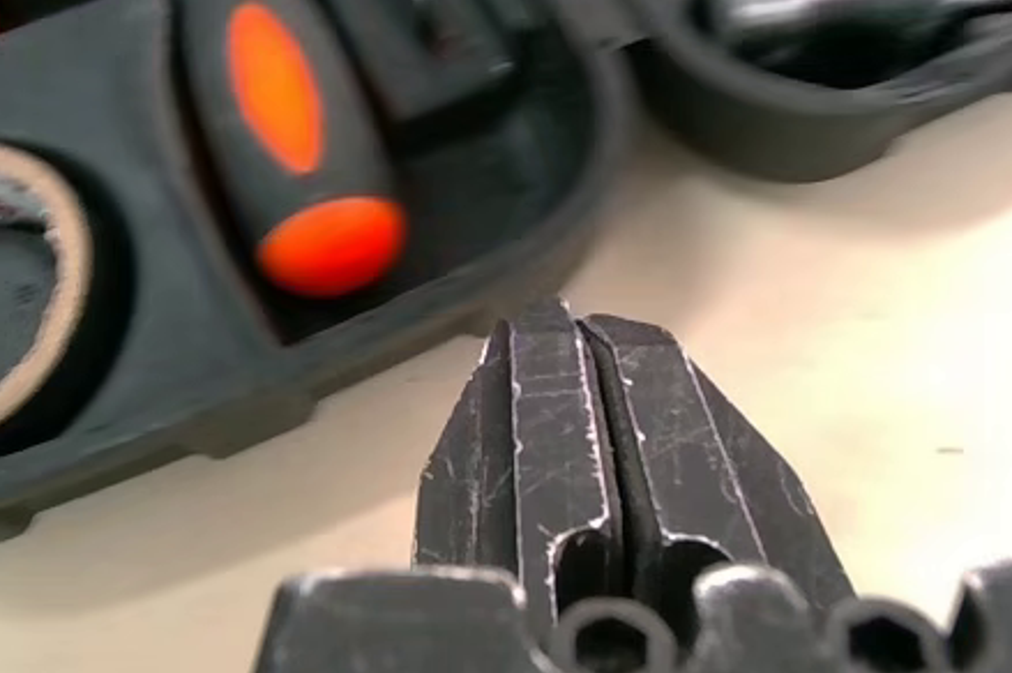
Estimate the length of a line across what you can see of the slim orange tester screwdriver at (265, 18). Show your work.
Actual size ≈ 2.5 cm
Edge pixels: (182, 48), (314, 1)
Apparent size = √((314 − 182)² + (48 − 1)²) = 140 px
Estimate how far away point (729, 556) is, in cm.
6.3
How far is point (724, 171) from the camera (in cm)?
16.6
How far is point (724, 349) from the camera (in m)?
0.15
